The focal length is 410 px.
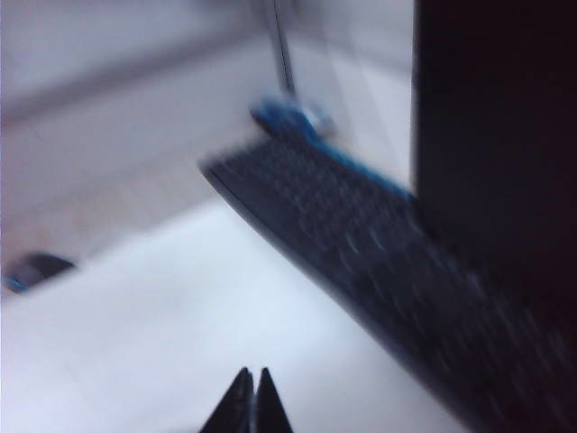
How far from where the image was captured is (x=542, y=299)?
0.216 m

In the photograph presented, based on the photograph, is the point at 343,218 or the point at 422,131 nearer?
the point at 422,131

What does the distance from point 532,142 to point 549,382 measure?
0.154 metres

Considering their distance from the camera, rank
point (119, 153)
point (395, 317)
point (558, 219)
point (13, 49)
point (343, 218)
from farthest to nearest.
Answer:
point (119, 153) > point (13, 49) > point (343, 218) > point (395, 317) > point (558, 219)

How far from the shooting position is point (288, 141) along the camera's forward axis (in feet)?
1.746

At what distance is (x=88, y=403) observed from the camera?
12.09 inches

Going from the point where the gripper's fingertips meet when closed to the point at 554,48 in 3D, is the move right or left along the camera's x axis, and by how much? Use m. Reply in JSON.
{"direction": "right", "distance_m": 0.107}

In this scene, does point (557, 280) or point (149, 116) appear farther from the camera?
point (149, 116)

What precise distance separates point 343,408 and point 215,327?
126mm

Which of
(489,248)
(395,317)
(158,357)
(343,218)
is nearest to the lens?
(489,248)

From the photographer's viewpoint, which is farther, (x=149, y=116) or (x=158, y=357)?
(x=149, y=116)

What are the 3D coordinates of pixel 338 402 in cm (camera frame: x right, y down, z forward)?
(3.1, 12.8, 28.2)

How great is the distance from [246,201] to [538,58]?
32.1 cm

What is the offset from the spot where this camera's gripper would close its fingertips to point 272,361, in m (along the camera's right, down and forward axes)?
(-0.007, 0.074, 0.217)

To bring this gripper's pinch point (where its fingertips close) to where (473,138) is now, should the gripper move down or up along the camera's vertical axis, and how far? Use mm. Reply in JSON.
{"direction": "up", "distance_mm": 76}

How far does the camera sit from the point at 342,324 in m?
0.330

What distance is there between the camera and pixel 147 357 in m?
0.332

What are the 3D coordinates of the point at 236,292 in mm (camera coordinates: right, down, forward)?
(-52, 70, 372)

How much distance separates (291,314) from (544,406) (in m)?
0.184

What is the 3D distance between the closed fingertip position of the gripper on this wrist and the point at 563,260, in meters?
0.167

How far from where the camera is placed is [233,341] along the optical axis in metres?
0.332

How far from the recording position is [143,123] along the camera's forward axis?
0.637 metres

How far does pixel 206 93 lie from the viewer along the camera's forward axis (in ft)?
2.200

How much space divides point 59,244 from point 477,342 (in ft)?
1.680

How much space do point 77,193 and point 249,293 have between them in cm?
40.4

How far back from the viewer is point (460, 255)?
335 millimetres

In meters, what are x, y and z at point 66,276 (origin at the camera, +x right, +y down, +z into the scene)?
(-0.233, 0.063, 0.422)
